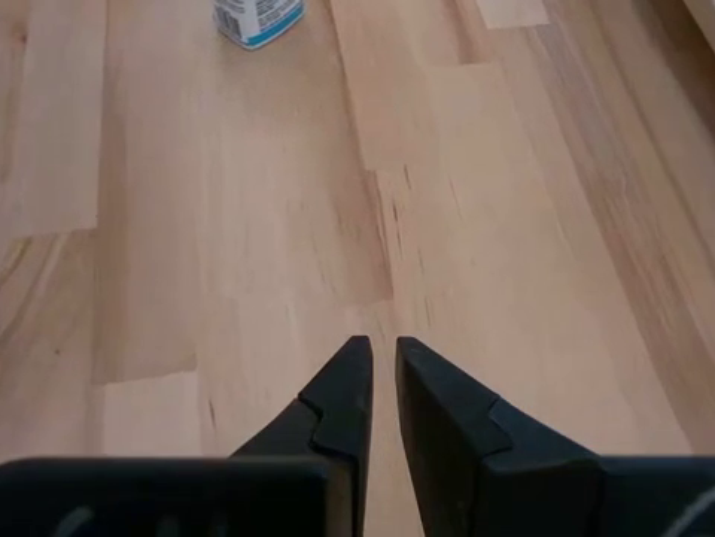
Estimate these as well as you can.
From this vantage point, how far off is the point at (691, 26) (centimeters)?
Maybe 31.2 cm.
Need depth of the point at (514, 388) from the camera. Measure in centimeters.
21.5 cm, roughly.
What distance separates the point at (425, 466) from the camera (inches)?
Estimated at 3.4 in.
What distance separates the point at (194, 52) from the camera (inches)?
11.2 in.
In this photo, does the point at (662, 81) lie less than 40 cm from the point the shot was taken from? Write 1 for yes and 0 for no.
1
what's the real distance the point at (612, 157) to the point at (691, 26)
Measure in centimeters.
12.5 cm
